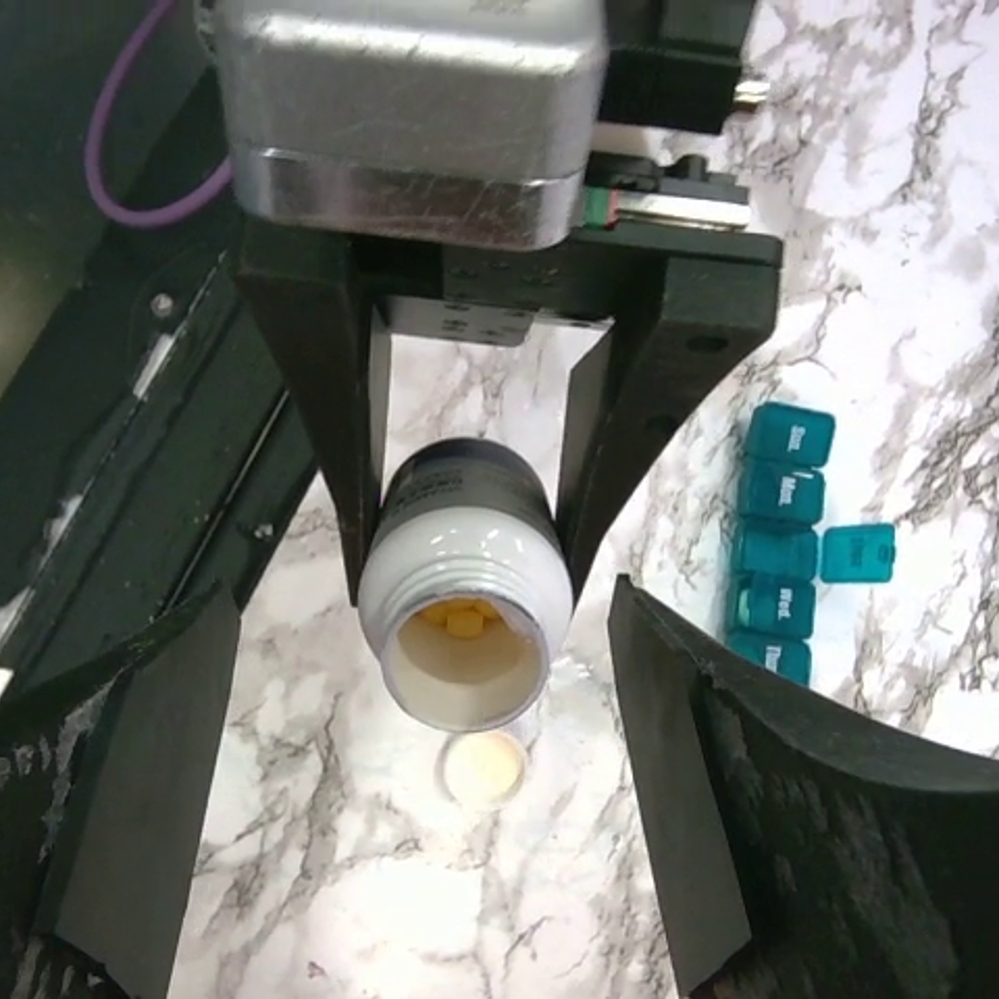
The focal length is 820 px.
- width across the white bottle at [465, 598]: 1.9 inches
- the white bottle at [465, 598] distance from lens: 6.6 inches
